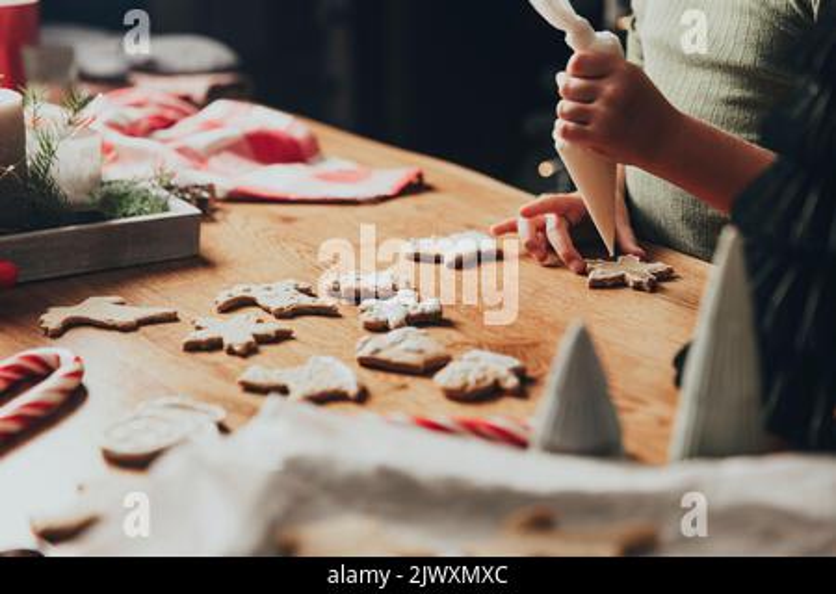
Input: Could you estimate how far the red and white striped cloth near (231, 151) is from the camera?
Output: 5.3 feet
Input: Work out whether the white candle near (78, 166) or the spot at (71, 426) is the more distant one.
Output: the white candle near (78, 166)
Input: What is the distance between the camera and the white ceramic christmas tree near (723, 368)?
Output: 3.1 feet
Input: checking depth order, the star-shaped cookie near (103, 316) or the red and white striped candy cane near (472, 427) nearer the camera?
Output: the red and white striped candy cane
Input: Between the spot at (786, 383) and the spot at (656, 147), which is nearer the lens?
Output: the spot at (786, 383)
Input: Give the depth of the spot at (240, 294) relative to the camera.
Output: 4.1 feet
